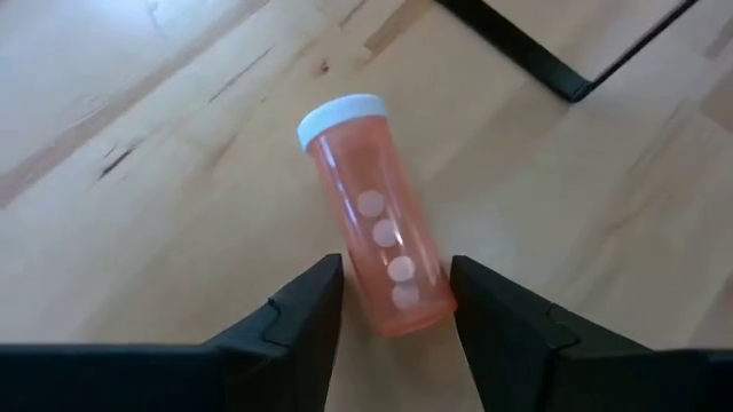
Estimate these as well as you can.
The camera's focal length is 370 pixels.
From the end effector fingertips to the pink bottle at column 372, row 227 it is 1.8 cm.
